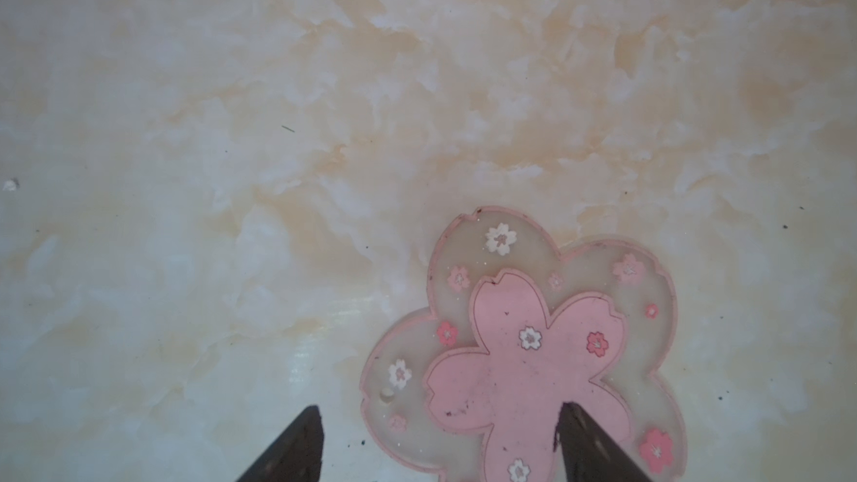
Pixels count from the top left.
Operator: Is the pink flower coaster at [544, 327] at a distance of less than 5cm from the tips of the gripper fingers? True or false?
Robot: false
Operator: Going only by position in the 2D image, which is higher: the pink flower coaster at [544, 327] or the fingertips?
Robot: the pink flower coaster at [544, 327]
